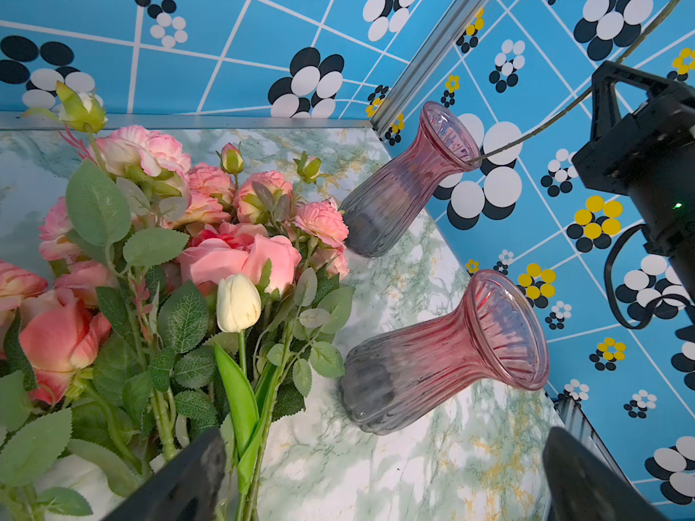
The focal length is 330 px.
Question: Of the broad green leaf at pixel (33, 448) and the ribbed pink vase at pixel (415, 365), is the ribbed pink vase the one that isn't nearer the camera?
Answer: yes

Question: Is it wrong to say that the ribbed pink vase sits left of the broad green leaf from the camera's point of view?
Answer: yes

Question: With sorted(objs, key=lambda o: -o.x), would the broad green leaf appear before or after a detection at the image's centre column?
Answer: after

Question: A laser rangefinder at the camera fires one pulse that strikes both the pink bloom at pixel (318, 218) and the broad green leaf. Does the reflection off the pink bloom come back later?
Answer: yes

